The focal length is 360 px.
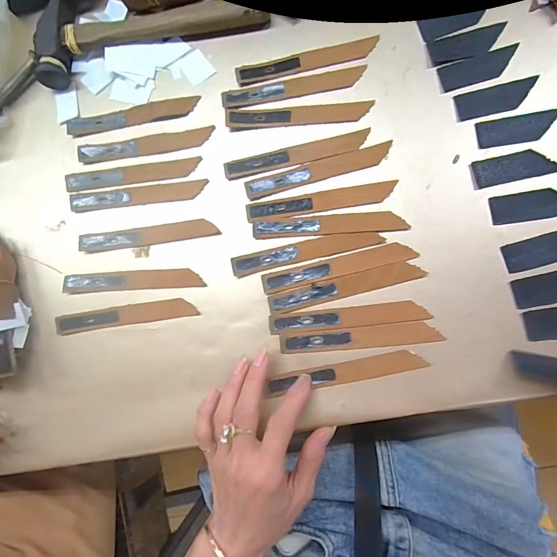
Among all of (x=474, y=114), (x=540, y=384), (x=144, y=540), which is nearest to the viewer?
(x=540, y=384)

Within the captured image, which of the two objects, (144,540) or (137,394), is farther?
(144,540)

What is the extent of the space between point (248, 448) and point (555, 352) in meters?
0.24

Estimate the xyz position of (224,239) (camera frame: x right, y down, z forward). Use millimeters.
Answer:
(-46, -34, 312)

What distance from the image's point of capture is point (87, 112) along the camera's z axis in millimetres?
339

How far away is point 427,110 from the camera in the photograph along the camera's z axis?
0.998 ft

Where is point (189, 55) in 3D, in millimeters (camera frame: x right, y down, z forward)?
(-82, -203, 332)

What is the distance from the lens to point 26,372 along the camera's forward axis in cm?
32.1

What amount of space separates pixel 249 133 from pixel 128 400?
9.97 inches

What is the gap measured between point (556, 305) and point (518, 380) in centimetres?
6.4

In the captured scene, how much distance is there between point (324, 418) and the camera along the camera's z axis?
0.29 meters

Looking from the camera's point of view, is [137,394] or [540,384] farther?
[137,394]

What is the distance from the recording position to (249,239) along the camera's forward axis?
0.31 m

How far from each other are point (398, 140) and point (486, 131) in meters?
0.07

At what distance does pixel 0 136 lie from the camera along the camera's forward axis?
342 millimetres

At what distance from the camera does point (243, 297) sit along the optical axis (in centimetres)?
30.8

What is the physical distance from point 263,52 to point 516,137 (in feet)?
0.73

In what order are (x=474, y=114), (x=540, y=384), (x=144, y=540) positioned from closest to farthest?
(x=540, y=384)
(x=474, y=114)
(x=144, y=540)

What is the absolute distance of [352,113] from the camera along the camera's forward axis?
1.022ft

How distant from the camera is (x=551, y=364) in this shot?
10.60 inches

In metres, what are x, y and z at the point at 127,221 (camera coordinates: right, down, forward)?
(-0.134, -0.051, 0.323)

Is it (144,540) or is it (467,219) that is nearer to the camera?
(467,219)

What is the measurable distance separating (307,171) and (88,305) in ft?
0.73
